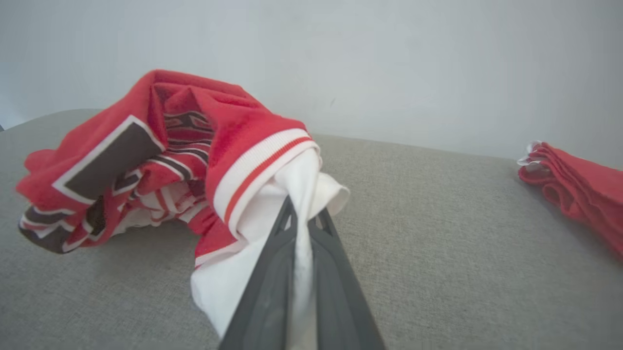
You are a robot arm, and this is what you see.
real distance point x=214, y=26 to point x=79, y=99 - 51.8 centimetres.
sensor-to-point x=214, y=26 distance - 45.1 centimetres.
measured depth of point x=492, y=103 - 40.8 centimetres.
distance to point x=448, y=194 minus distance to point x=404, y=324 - 10.0 centimetres.
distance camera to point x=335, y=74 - 44.8 centimetres.
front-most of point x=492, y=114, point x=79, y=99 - Point x=492, y=114.
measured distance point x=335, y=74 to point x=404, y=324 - 43.3 centimetres.
